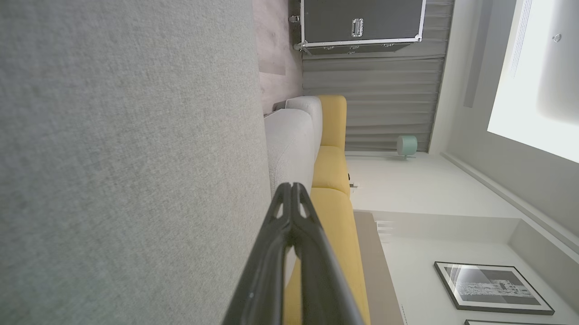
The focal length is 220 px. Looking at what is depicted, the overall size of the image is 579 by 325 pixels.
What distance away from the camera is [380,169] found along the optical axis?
2.95 meters

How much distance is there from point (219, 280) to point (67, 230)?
15.6 cm

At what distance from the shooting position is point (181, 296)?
16.7 cm

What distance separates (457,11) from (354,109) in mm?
1785

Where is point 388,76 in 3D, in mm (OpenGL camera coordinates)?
(1458, 1401, -3214)

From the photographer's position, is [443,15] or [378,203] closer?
[378,203]

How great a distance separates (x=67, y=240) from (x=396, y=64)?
3.80 metres

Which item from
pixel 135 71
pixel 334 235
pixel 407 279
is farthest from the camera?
pixel 407 279

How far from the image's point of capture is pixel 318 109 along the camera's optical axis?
2169 millimetres

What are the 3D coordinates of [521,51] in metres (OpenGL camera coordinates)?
(2.442, 1.274, -2.165)

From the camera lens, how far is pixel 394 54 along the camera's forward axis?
309.1 cm

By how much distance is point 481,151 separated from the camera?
8.682 ft

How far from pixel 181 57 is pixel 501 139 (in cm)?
326.6

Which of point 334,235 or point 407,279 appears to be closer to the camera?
point 334,235

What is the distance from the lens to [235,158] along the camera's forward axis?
252 mm

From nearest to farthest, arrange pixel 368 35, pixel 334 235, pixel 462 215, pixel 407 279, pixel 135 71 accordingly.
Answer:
pixel 135 71, pixel 334 235, pixel 407 279, pixel 462 215, pixel 368 35

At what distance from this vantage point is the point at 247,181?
29.0 cm

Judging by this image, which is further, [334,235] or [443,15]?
[443,15]

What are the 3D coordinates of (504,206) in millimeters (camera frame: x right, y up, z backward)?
(2004, -319, -1977)

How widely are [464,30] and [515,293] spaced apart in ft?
10.38

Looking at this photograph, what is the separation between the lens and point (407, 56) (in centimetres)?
307.5

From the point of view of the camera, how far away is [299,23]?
2323 mm

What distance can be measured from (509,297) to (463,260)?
0.38m
